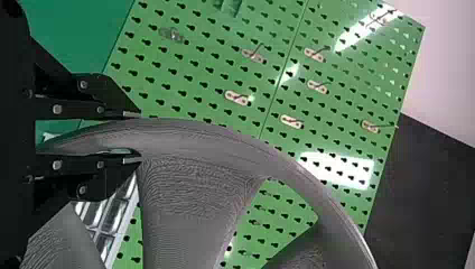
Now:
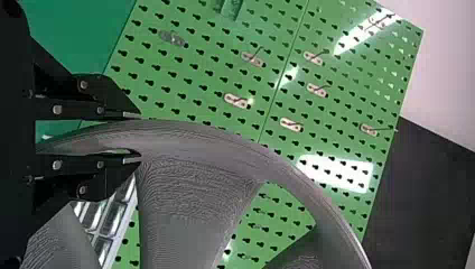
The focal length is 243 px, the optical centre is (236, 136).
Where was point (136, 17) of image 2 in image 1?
[135, 14]
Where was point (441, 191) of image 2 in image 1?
[442, 187]
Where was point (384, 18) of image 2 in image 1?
[386, 14]
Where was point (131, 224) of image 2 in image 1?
[133, 221]
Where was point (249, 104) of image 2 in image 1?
[249, 101]
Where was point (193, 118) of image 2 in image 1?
[193, 115]
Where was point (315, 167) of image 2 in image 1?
[316, 164]
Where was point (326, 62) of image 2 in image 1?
[327, 58]
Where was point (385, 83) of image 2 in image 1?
[387, 80]
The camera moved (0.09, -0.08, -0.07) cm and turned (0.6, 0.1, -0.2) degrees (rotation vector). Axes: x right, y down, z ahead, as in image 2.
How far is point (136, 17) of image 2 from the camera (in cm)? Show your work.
Same point in image 1: (135, 14)
Lens distortion: small
With the camera's turn undone = (135, 14) rotated by (-0.6, -0.1, 0.2) degrees = (135, 17)
Disparity in x = 135 - 136 = -1 px, too small to triangulate
Depth ≈ 70.0 cm
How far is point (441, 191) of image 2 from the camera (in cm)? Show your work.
Same point in image 1: (442, 187)
Lens distortion: small
With the camera's turn undone = (442, 187) rotated by (-0.6, -0.1, 0.2) degrees = (442, 190)
Disparity in x = 442 - 441 = 1 px, too small to triangulate
Depth ≈ 101.4 cm
